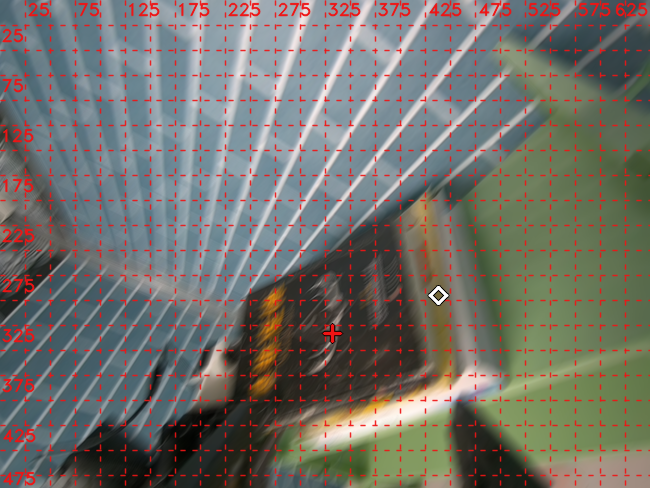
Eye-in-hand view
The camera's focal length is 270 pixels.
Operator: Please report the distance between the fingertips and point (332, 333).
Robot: 150 millimetres
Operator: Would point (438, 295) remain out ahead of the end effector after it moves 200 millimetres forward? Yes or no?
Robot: no
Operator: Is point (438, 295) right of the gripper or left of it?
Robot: right
